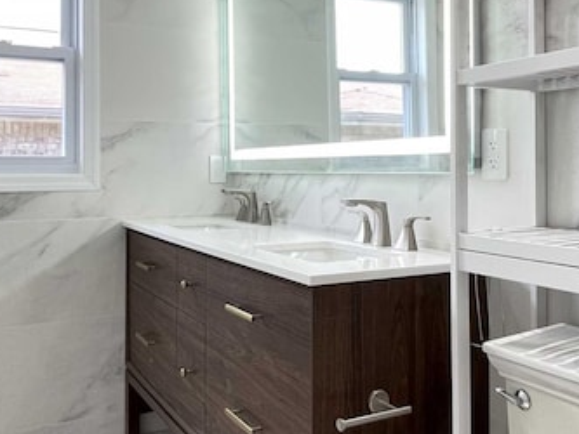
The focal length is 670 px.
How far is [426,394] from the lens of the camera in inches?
59.7

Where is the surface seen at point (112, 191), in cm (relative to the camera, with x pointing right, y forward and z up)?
(-71, 272, 11)

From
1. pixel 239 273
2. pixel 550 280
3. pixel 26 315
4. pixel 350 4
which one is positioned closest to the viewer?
pixel 550 280

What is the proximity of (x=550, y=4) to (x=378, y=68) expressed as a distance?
24.9 inches

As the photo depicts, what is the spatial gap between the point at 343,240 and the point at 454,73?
2.97ft

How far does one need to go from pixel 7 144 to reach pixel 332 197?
132 cm

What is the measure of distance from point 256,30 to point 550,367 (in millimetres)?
1885

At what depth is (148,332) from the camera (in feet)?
8.14

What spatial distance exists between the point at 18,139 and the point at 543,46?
2.03 metres

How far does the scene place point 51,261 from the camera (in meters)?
2.63

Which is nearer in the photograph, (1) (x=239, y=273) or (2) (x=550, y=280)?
(2) (x=550, y=280)

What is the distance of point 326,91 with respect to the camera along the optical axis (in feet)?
7.35

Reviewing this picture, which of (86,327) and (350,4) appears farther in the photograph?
(86,327)

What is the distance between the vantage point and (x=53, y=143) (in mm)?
2710

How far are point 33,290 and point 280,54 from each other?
1.30 metres

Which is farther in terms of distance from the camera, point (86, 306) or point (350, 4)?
point (86, 306)

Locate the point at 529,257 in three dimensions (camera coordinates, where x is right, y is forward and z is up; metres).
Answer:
(0.41, 1.15, -0.07)

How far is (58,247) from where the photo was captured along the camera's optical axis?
264 cm

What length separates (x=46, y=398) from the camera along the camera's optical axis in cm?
266

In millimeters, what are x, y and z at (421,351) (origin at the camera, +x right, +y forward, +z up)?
(294, 1509, -295)

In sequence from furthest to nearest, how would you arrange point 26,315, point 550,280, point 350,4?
point 26,315 → point 350,4 → point 550,280

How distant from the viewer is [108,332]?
2.76 m

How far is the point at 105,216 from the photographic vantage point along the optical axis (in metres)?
2.71
